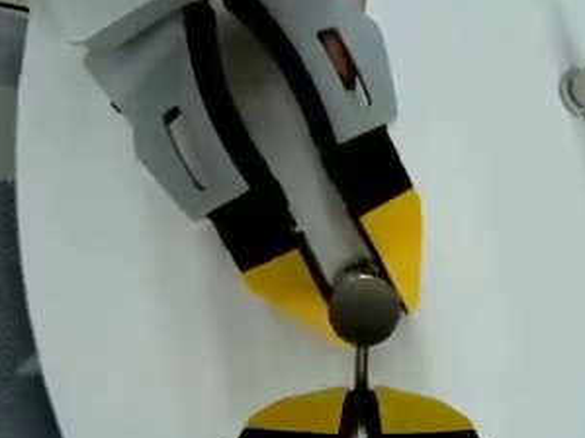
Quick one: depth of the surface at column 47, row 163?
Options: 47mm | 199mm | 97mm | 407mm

199mm

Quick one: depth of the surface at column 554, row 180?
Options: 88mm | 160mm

160mm

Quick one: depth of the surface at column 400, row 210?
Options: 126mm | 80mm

126mm

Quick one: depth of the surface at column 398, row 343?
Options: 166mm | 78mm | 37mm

166mm

